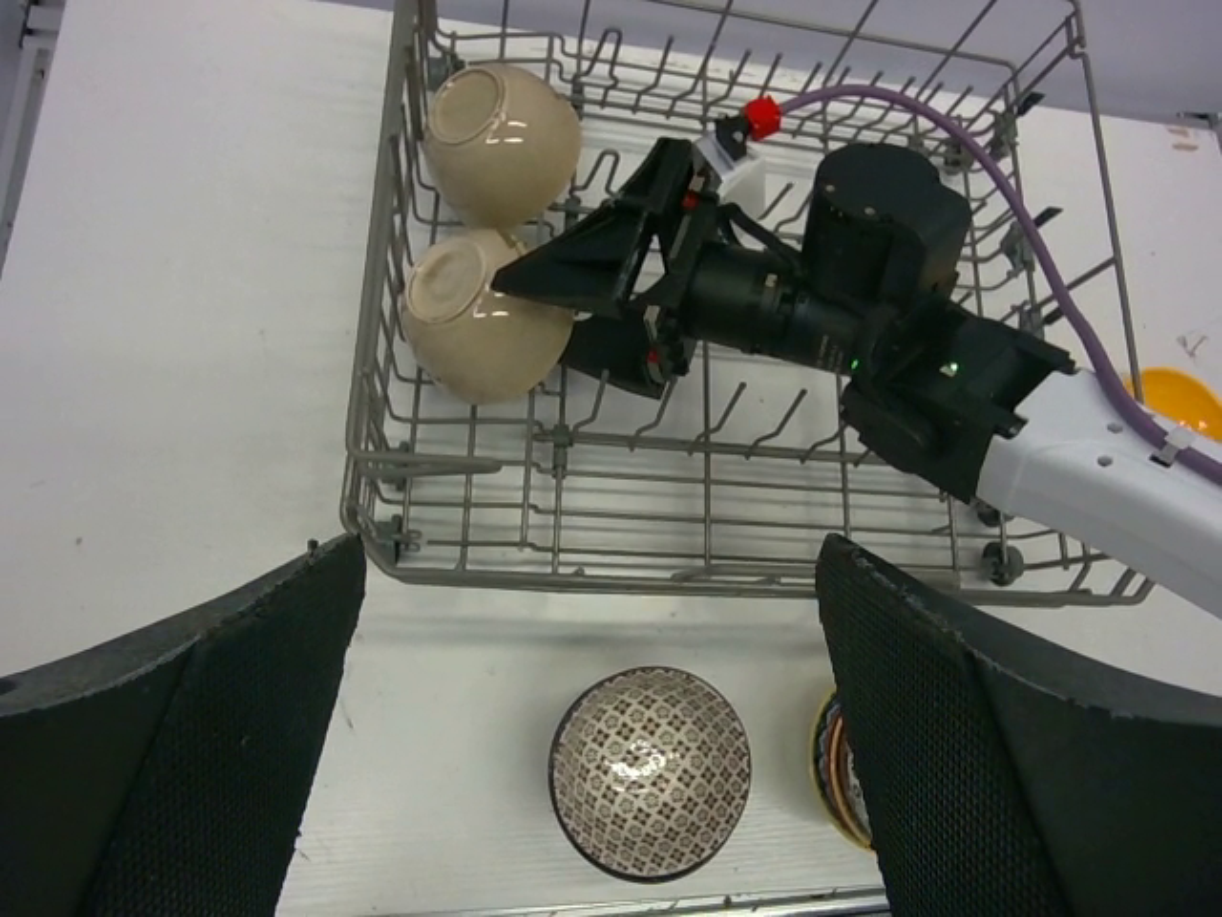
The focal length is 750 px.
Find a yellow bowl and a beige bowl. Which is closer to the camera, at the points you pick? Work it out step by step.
Yellow bowl: pixel (1173, 392), depth ≈ 64.0 cm
Beige bowl: pixel (503, 138), depth ≈ 47.8 cm
Comparison: 47.8 < 64.0
Answer: beige bowl
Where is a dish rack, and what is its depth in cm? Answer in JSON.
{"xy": [711, 488], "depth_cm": 56.8}
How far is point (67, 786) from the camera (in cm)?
7.3
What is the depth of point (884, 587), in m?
0.12
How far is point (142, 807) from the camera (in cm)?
8.3
